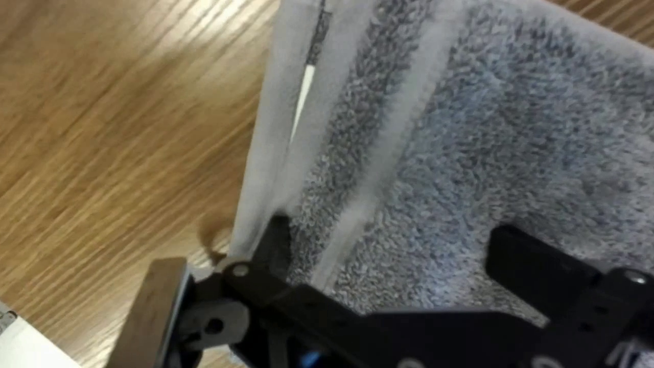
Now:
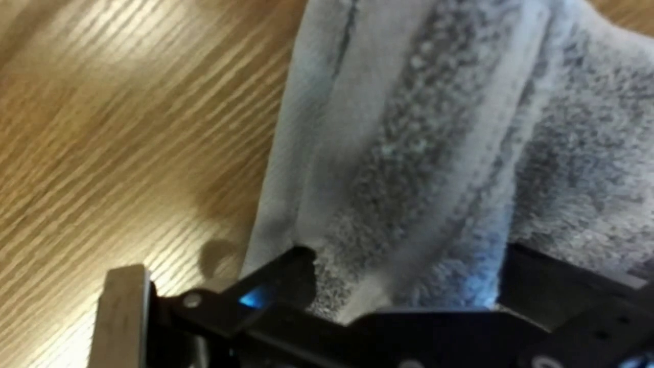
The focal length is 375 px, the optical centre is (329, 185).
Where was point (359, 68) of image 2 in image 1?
out of view
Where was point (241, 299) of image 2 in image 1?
on the gripper
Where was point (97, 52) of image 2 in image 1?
out of view
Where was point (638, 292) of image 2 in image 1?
on the gripper
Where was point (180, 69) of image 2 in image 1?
out of view
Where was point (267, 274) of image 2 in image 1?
on the gripper
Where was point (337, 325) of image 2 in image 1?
on the gripper
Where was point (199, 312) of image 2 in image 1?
on the gripper
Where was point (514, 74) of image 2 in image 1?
out of view
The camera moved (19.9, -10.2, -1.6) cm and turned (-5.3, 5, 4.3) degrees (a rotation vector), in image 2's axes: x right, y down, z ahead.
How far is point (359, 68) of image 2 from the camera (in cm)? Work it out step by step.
Match in image 1: out of view, so can't triangulate
Depth by eye: about 11.6 cm
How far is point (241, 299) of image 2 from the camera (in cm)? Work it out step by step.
Match in image 1: it moves with the camera, so can't triangulate
Depth by eye: about 10.5 cm
